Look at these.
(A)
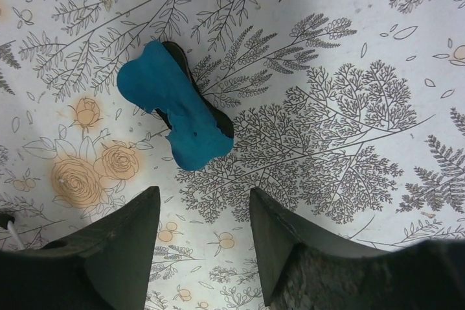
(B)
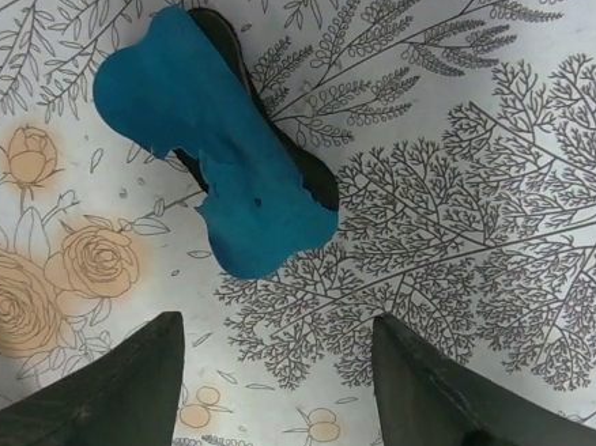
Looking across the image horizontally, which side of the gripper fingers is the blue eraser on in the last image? Left.
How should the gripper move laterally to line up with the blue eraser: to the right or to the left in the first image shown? Left.
